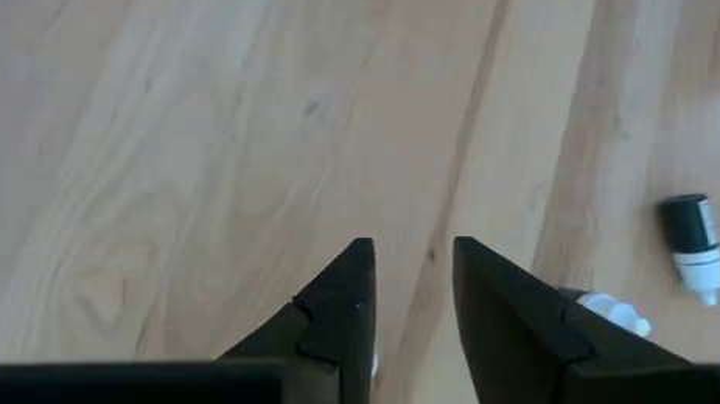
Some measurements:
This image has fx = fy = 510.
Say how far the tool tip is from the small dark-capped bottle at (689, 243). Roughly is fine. 18 cm
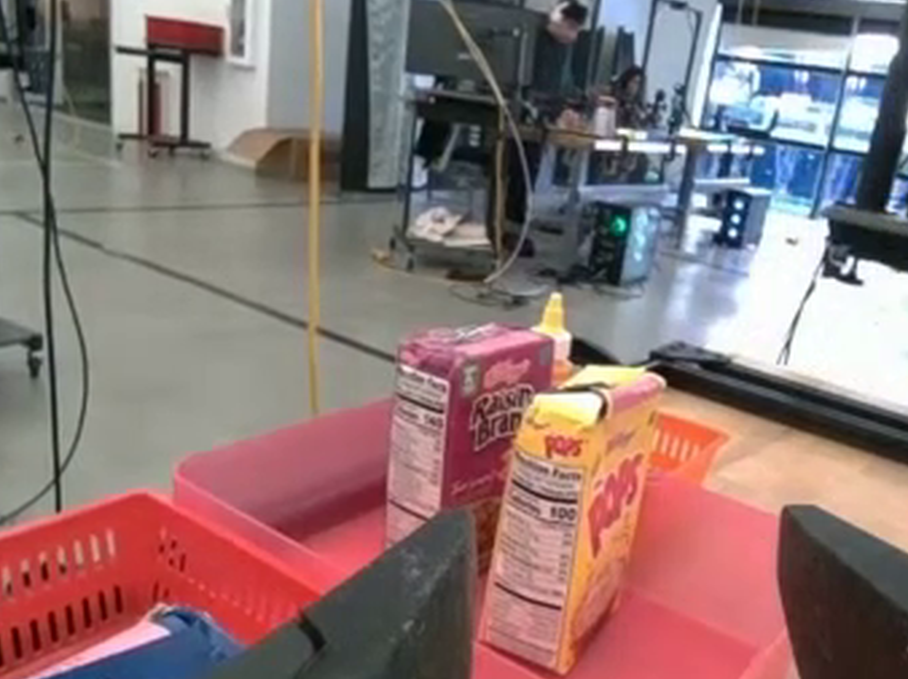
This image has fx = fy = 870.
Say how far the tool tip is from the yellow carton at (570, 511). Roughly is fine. 24 cm
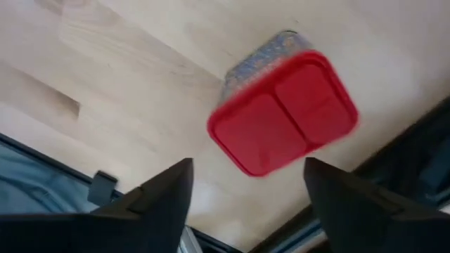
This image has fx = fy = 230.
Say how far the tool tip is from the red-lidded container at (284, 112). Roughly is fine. 3 cm
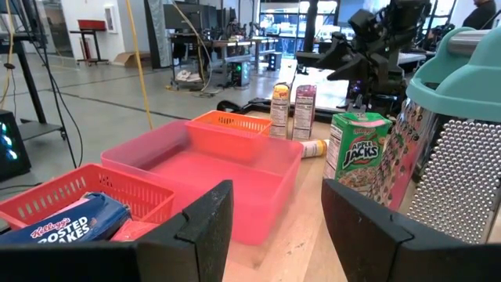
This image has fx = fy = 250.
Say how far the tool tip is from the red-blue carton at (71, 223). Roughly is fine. 12 cm
